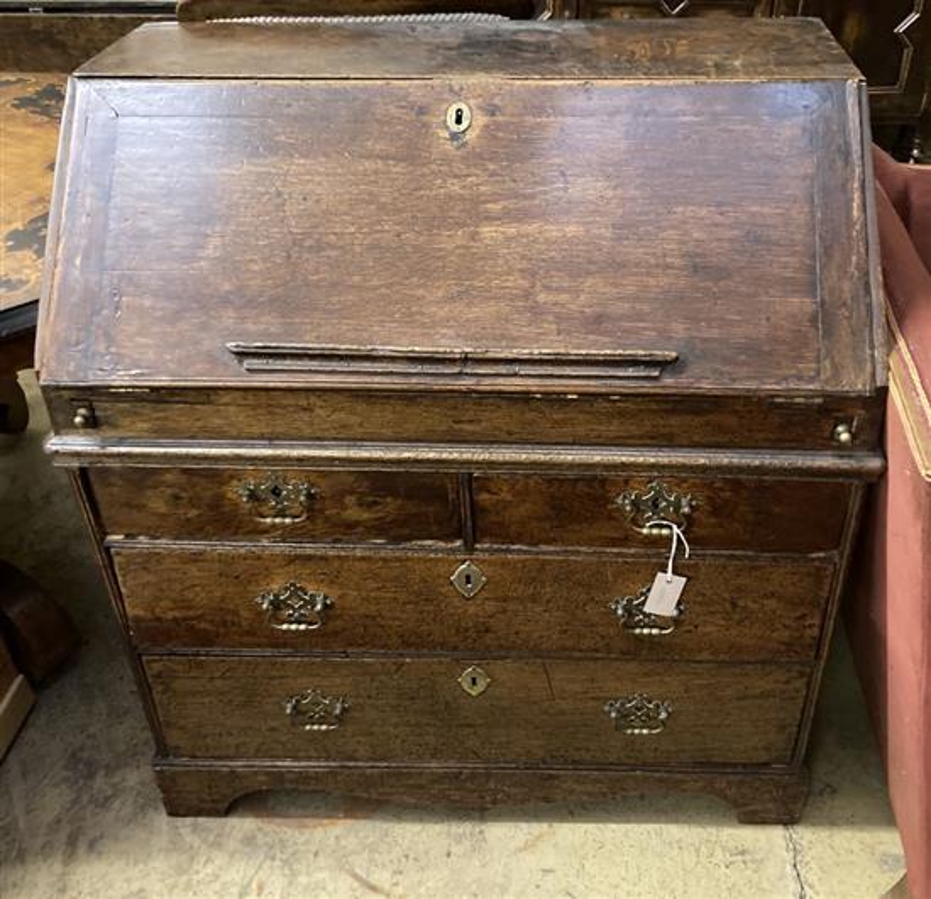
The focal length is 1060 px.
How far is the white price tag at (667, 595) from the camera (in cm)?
147.5
